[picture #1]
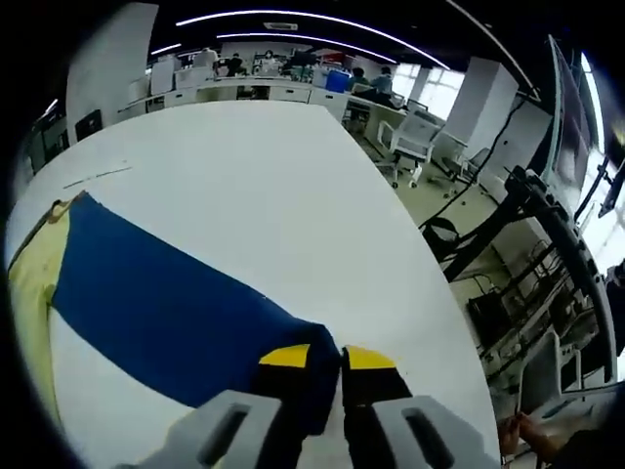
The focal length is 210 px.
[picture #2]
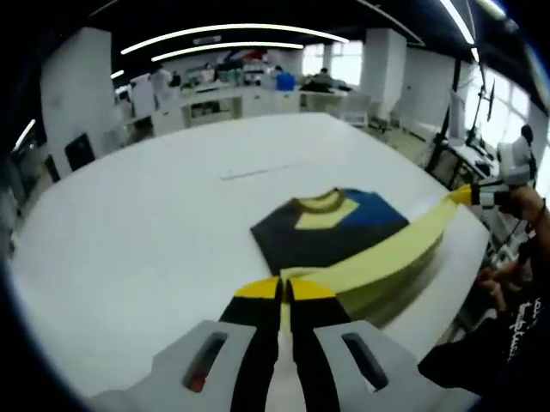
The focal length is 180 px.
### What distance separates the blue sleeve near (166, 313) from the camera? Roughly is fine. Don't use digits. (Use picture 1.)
Eleven centimetres.

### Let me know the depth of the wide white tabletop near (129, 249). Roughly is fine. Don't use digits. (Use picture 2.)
Twenty-eight centimetres.

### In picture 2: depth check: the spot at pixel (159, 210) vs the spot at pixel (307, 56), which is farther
The spot at pixel (307, 56).

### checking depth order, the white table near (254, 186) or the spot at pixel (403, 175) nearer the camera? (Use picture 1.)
The white table near (254, 186).

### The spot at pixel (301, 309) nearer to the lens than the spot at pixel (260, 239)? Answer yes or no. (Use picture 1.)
Yes.

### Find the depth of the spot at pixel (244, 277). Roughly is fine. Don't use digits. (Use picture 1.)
Fifteen centimetres.

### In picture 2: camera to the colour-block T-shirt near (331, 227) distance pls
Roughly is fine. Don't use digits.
Thirty-five centimetres.

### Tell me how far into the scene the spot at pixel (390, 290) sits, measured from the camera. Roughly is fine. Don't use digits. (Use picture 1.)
Seventeen centimetres.

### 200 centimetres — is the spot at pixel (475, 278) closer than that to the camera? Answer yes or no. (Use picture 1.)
Yes.

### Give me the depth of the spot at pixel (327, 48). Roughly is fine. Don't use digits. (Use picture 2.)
Four hundred twenty-five centimetres.

